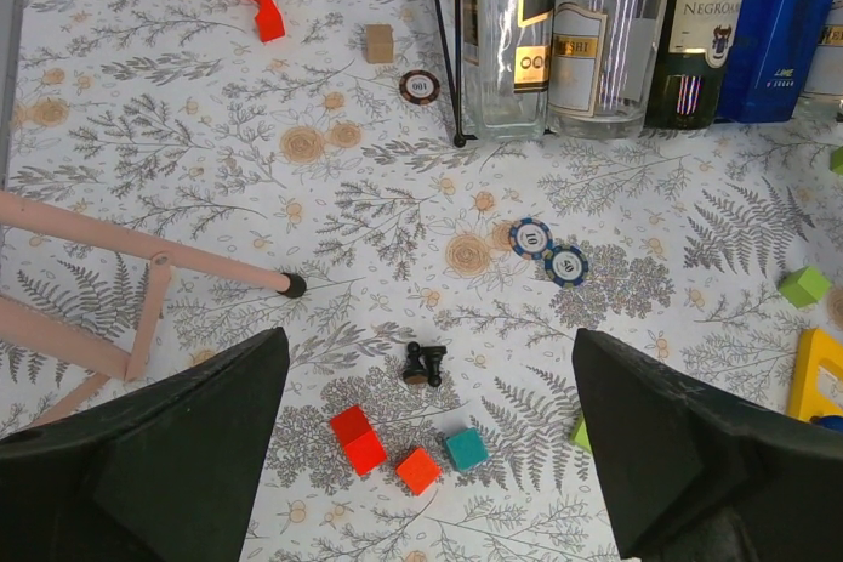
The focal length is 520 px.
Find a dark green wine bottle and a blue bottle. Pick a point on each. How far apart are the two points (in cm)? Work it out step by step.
Dark green wine bottle: at (704, 4), depth ≈ 42.8 cm
Blue bottle: at (786, 4), depth ≈ 44.8 cm
Gap across the image ≈ 8.3 cm
Depth gap = 44.8 − 42.8 = 2.0 cm
Total distance = √(gap across the image² + depth gap²) = √(8.3² + 2.0²) = 8.5 cm
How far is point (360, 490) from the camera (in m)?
0.390
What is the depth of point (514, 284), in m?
0.458
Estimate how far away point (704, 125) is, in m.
0.483
